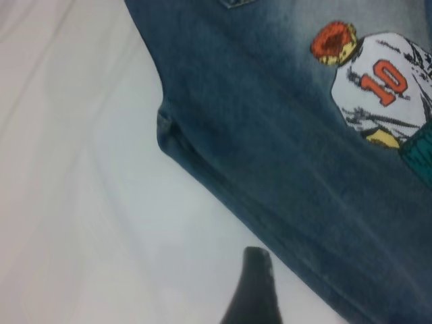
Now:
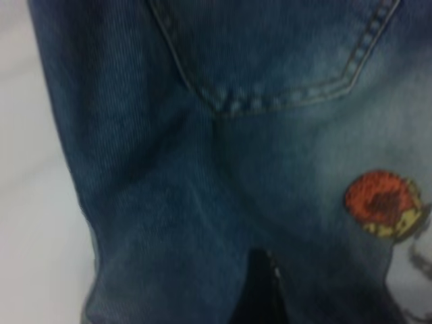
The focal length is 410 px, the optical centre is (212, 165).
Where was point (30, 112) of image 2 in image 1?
[129, 125]
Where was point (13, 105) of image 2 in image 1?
[117, 124]
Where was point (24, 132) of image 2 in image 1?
[129, 140]
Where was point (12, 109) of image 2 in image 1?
[117, 127]
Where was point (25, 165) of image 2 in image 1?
[135, 162]
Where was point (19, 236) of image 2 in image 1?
[144, 209]
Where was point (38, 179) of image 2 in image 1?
[146, 169]
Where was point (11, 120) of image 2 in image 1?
[118, 134]
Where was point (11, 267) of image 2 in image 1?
[143, 231]
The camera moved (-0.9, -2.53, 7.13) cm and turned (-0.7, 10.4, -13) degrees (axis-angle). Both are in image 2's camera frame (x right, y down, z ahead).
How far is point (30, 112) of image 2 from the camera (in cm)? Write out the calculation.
Same point in image 1: (129, 125)
Lens distortion: small
Corrected for the turn = (129, 125) rotated by (0.7, -10.4, 13) degrees = (61, 90)
Shift in x = 61 − 30 = 31 px
Pixels from centre = 61 − 212 = -151 px
Depth = (focal length × move right − pixels from centre × move ahead) ÷ shift = (410 × (-0.9) − (-151) × 7.13) ÷ 31 = (-369 − (-1076.63)) ÷ 31 = 707.63 ÷ 31 = 22.8 cm
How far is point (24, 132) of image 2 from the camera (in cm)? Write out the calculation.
Same point in image 1: (129, 140)
Lens distortion: small
Corrected for the turn = (129, 140) rotated by (0.7, -10.4, 13) degrees = (57, 106)
Shift in x = 57 − 24 = 33 px
Pixels from centre = 57 − 212 = -155 px
Depth = (focal length × move right − pixels from centre × move ahead) ÷ shift = (410 × (-0.9) − (-155) × 7.13) ÷ 33 = (-369 − (-1105.15)) ÷ 33 = 736.15 ÷ 33 = 22.3 cm
